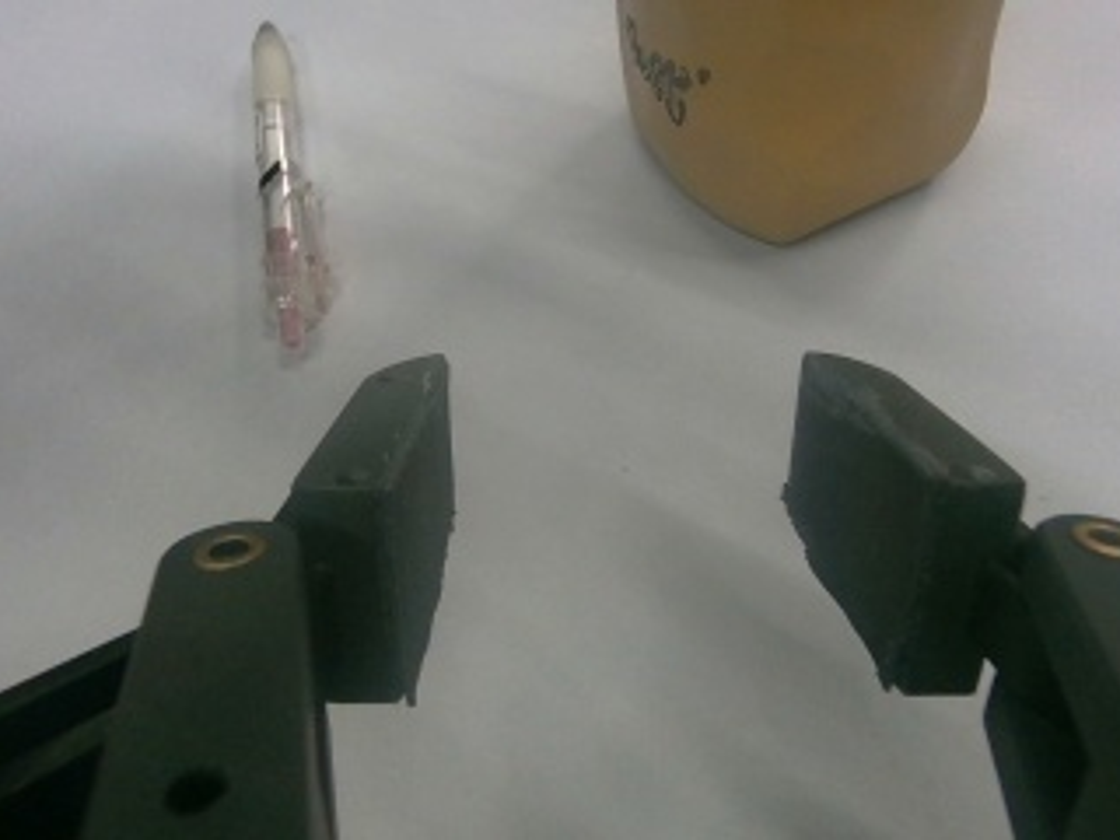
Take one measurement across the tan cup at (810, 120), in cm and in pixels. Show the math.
Physical size ≈ 7.2 cm
Edges: (635, 120), (978, 120)
Size in the image = 978 - 635 = 343 px
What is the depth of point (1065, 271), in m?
0.153
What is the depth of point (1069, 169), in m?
0.167
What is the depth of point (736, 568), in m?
0.131
